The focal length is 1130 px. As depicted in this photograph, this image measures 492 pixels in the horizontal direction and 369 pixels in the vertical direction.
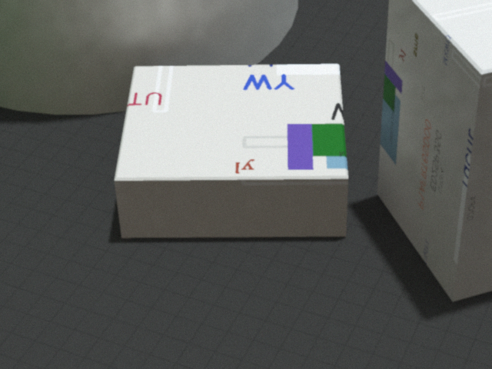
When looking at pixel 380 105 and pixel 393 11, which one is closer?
pixel 393 11

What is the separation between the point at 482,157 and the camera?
0.353 metres

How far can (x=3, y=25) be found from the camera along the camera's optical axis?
18.14 inches

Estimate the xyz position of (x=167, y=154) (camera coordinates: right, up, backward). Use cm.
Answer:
(-2.9, 1.1, -41.4)

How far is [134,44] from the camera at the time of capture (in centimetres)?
46.6

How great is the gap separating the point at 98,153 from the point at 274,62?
9.9cm

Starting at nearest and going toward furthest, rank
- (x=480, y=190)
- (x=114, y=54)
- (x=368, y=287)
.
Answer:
(x=480, y=190)
(x=368, y=287)
(x=114, y=54)

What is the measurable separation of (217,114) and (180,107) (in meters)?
0.015

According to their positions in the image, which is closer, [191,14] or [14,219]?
[14,219]

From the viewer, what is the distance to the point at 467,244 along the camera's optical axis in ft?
1.233

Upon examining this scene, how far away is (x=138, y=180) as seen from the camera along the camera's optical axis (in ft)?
1.326

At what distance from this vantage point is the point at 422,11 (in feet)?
1.183

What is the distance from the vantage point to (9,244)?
42.2 cm

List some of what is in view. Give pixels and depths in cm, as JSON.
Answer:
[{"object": "box", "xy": [233, 152], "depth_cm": 41.4}]

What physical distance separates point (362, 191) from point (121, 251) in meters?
0.097

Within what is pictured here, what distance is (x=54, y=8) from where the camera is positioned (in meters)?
0.451

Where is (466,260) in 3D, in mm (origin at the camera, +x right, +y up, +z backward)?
(74, -26, -380)

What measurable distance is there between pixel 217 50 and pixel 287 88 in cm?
5.6
